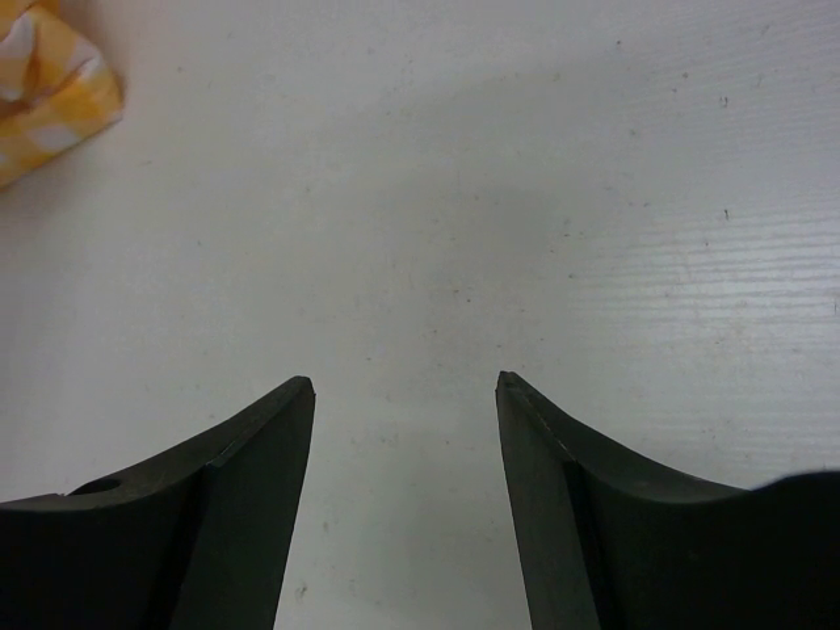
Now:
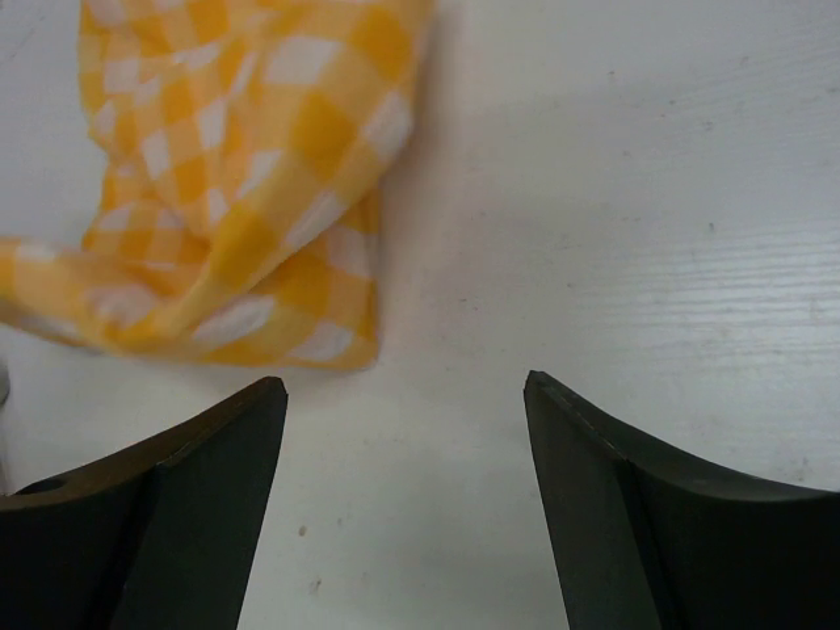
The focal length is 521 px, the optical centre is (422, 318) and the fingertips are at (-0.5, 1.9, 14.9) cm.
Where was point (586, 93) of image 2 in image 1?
[590, 65]
